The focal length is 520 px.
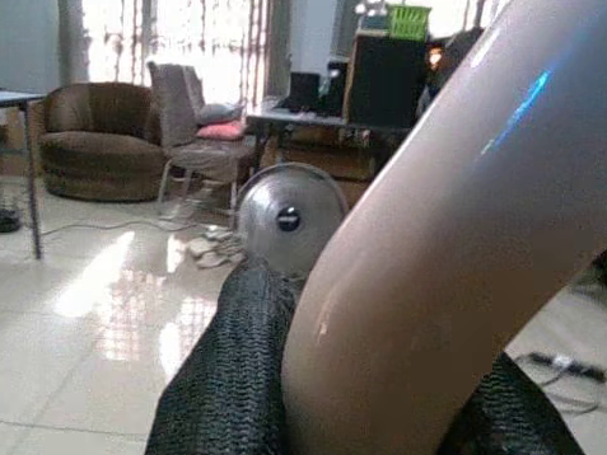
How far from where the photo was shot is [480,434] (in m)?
0.06

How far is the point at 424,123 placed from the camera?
0.06 meters

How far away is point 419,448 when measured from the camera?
0.194 feet

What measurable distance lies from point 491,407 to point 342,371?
0.02 m

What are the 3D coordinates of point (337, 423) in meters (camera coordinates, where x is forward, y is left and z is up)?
(0.058, -0.004, -0.023)

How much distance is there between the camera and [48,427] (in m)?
1.10

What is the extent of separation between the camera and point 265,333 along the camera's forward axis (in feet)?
0.23

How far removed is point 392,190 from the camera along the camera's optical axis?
61 millimetres

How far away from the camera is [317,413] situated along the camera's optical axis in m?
0.06

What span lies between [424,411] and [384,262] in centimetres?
1.7

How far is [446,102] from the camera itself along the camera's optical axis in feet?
0.21

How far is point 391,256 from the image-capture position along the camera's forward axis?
5.7 cm

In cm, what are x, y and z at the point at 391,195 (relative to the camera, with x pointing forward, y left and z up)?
(6.1, -1.0, 0.4)

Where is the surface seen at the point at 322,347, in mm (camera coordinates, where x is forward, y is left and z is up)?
(59, -2, -14)
